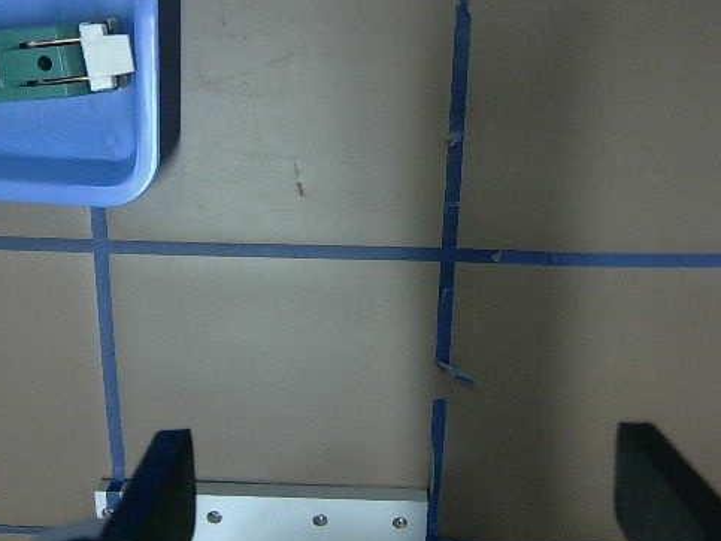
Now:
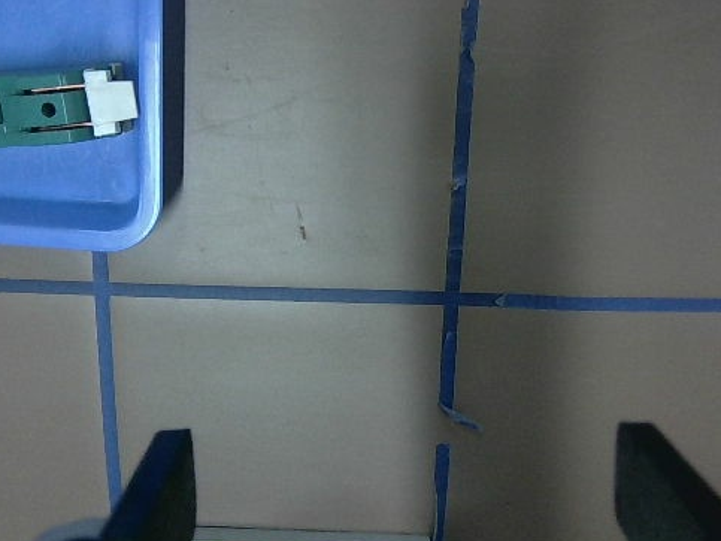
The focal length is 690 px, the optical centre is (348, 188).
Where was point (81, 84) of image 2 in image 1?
[77, 38]
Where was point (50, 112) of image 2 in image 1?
[46, 66]
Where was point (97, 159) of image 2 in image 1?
[94, 114]
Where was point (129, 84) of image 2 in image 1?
[125, 38]
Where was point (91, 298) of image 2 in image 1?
[90, 255]
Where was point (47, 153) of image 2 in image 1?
[44, 109]
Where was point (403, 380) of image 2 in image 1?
[401, 336]
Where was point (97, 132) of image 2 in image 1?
[94, 86]
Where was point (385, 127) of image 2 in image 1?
[382, 83]
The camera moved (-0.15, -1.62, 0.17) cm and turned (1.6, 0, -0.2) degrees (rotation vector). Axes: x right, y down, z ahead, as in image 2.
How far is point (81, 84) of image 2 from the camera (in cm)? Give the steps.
Same point in image 1: (77, 38)
Lens distortion: small
Corrected for the turn = (77, 38) rotated by (-1.6, 0, 0.2) degrees = (79, 57)
Disparity in y = 57 − 84 = -27 px
Pixels from centre = 57 − 188 = -131 px
Depth = (focal length × move down − pixels from centre × move ahead) / disparity = (690 × (-1.62) − (-131) × 0.17) / (-27) = (-1117.8 − (-22.27)) / (-27) = -1095.53 / (-27) = 40.6 cm
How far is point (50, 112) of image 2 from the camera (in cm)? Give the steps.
Same point in image 1: (46, 66)
Lens distortion: small
Corrected for the turn = (46, 66) rotated by (-1.6, 0, 0.2) degrees = (48, 85)
Disparity in y = 85 − 112 = -27 px
Pixels from centre = 85 − 188 = -103 px
Depth = (focal length × move down − pixels from centre × move ahead) / disparity = (690 × (-1.62) − (-103) × 0.17) / (-27) = (-1117.8 − (-17.51)) / (-27) = -1100.29 / (-27) = 40.8 cm
